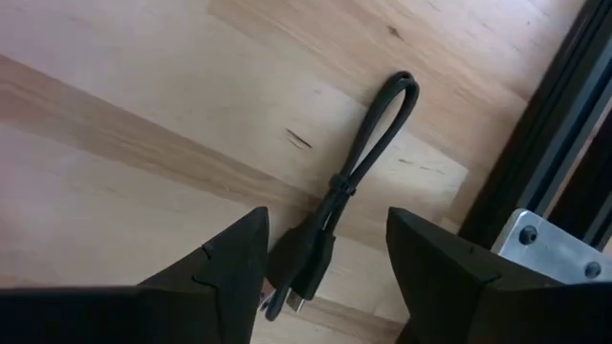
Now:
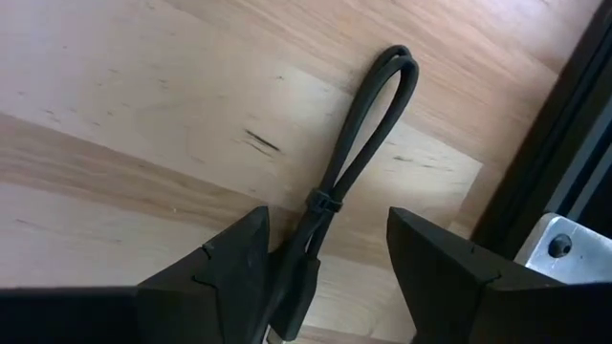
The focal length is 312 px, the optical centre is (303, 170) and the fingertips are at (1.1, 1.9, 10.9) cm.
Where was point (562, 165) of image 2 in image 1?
[530, 171]
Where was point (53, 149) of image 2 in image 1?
[142, 134]
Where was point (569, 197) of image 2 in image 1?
[536, 195]
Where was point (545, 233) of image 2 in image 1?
[516, 224]
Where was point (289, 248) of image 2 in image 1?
[309, 226]
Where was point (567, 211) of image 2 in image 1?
[535, 207]
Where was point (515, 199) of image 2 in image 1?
[495, 198]
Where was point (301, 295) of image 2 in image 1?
[318, 265]
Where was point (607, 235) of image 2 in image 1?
[564, 228]
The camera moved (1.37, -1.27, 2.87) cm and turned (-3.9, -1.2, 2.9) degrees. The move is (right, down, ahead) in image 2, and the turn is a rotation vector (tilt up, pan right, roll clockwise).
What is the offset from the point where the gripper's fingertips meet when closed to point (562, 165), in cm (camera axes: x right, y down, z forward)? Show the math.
In image 1: (530, 171)
Lens distortion: small
Corrected for the turn = (530, 171) rotated by (3.9, 1.2, -2.9) degrees = (540, 138)
Parallax in y = 138 - 165 = -27 px
Pixels from centre = 138 - 170 = -32 px
Depth = (focal length · move down - pixels from centre · move ahead) / parallax = (312 · (-1.27) - (-32) · 2.87) / (-27) = (-396.24 - (-91.84)) / (-27) = -304.4 / (-27) = 11.3 cm
Right of the camera = (x - centre x) · depth / focal length = (562 - 303) · 11.3 / 312 = 9.4 cm
Down from the camera = (y - centre y) · depth / focal length = (165 - 170) · 11.3 / 312 = -0.2 cm
Offset = (right, down, depth) - fingertips = (9.4, -0.2, 11.3) - (1.1, 1.9, 10.9) = (8.3, -2.1, 0.4) cm
Between the fingers? no
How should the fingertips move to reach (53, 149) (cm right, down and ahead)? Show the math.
In image 1: (142, 134)
Lens distortion: small
Corrected for the turn = (142, 134) rotated by (3.9, 1.2, -2.9) degrees = (147, 121)
Parallax in x = 147 - 53 = 94 px
Pixels from centre = 147 - 303 = -156 px
Depth = (focal length · move right - pixels from centre · move ahead) / parallax = (312 · 1.37 - (-156) · 2.87) / 94 = (427.44 - (-447.72)) / 94 = 875.16 / 94 = 9.3 cm
Right of the camera = (x - centre x) · depth / focal length = (53 - 303) · 9.3 / 312 = -7.5 cm
Down from the camera = (y - centre y) · depth / focal length = (149 - 170) · 9.3 / 312 = -0.6 cm
Offset = (right, down, depth) - fingertips = (-7.5, -0.6, 9.3) - (1.1, 1.9, 10.9) = (-8.6, -2.5, -1.6) cm
Between the fingers? no
